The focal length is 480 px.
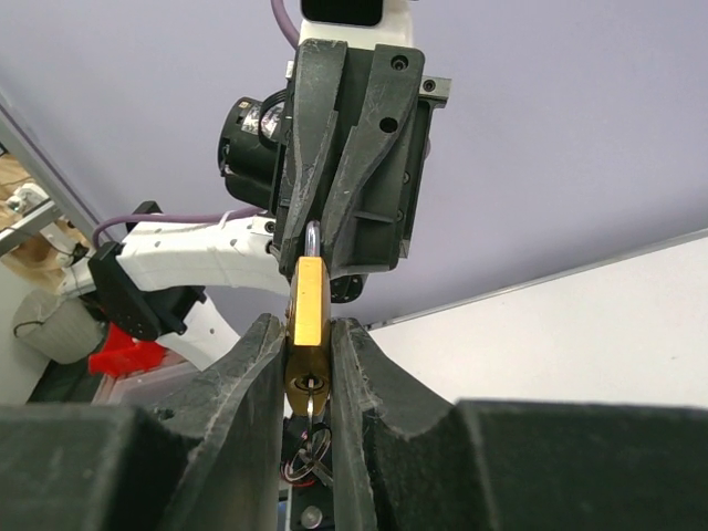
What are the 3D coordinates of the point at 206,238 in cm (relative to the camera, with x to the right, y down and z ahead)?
(-12.6, -2.3, 39.6)

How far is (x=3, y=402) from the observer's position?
220.9 centimetres

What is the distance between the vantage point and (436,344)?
80.2 cm

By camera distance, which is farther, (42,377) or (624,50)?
(42,377)

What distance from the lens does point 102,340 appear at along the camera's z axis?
2541 mm

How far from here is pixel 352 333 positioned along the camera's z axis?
0.118 metres

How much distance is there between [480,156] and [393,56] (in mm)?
548

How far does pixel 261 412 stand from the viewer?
0.235ft

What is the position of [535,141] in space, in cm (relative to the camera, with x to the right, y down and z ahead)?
(26.2, -18.1, 71.0)

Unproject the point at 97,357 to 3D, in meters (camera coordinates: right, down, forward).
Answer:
(-0.559, 0.202, 0.995)

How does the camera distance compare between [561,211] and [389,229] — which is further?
[561,211]

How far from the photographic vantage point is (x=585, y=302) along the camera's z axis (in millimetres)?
759

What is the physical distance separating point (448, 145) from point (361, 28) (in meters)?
0.501

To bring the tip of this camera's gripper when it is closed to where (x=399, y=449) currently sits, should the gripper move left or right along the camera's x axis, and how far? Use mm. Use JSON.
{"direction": "right", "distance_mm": 18}

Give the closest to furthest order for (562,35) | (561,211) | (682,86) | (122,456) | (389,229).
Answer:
(122,456) < (389,229) < (562,35) < (682,86) < (561,211)

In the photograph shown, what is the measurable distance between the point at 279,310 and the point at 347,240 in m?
0.739

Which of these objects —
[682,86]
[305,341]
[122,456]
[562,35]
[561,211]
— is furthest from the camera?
[561,211]

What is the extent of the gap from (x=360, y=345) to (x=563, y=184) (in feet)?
2.418

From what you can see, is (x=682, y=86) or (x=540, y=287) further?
(x=540, y=287)

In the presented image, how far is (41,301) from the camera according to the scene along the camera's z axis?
7.904 ft

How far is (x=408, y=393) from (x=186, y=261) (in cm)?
36.0

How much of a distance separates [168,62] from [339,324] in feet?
1.992

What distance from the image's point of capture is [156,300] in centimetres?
46.5

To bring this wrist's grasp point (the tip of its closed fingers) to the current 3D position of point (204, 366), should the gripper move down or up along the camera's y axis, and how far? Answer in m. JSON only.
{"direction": "down", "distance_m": 0.101}

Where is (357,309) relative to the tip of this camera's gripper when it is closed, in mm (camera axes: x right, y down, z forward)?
(19, 66, 768)

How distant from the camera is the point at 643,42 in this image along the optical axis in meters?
0.632

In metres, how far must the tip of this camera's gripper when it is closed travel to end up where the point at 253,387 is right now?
0.065
